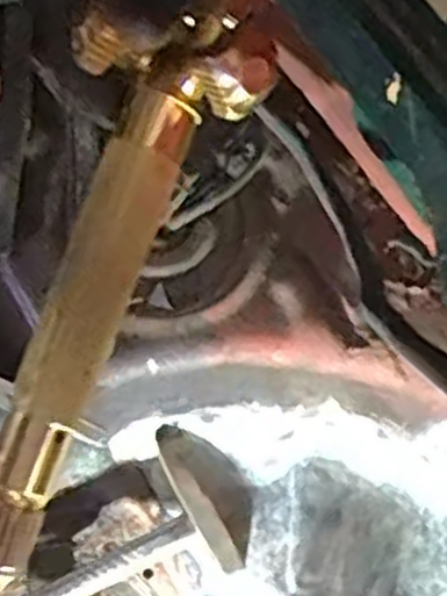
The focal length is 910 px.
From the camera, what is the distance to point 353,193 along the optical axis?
0.70 meters

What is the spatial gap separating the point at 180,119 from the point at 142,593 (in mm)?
481

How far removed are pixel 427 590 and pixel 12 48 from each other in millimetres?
520

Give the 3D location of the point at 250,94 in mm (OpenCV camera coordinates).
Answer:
(8, -64, 305)

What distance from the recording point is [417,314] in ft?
2.18

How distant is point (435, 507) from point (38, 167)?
1.317ft

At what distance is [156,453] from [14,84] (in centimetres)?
30.4

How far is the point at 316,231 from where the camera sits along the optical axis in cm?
68.0

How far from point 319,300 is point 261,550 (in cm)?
20.8

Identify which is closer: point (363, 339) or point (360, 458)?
point (363, 339)

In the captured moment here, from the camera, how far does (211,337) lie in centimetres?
64.4

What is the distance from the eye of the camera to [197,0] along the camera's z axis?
1.048 feet

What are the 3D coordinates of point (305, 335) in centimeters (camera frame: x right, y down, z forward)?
(5.6, 2.7, 64.1)

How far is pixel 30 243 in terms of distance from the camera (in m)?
0.66

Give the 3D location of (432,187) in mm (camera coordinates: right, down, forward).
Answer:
(95, -49, 440)

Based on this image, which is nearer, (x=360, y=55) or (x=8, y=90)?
(x=360, y=55)

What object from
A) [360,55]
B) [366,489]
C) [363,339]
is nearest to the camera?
[360,55]

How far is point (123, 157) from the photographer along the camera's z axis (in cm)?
32.5

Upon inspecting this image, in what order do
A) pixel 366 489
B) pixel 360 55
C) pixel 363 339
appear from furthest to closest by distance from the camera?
pixel 366 489
pixel 363 339
pixel 360 55

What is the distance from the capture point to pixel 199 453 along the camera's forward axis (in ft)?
2.42

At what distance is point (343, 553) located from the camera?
708 millimetres

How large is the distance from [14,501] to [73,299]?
7.5 cm
